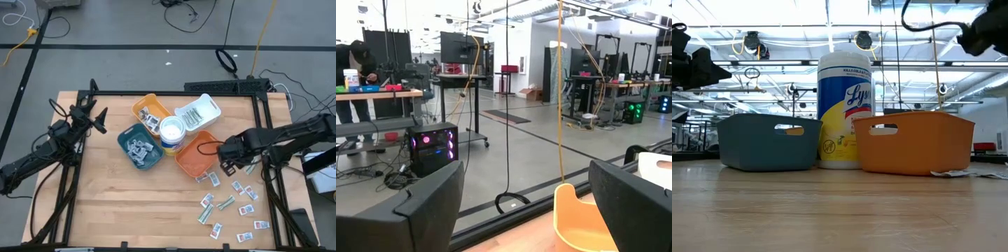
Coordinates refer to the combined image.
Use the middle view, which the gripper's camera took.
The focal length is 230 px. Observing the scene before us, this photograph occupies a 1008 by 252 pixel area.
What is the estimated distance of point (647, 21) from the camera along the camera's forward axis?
4.024 metres

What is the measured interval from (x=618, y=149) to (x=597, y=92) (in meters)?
1.214

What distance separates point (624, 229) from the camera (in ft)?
0.258

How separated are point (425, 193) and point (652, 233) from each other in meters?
0.070

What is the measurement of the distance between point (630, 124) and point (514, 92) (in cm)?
266.4

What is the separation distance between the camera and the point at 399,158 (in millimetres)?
2516

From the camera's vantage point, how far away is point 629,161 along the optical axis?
25.23 inches

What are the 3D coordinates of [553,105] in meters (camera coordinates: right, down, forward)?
(1.043, -0.421, 4.800)

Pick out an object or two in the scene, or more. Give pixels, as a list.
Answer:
- bench (348, 97)

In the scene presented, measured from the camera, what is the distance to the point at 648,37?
4.150m

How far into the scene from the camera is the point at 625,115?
11.906 ft

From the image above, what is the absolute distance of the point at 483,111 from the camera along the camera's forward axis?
4.330 m

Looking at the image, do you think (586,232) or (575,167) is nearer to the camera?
(586,232)

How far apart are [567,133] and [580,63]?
112.6 cm

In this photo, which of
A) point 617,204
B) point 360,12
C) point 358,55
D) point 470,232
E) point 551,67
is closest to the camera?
point 617,204

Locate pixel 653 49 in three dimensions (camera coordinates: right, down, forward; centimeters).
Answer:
(274.8, -140.9, 413.2)

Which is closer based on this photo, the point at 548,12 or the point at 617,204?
the point at 617,204

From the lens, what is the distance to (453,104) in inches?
128.87
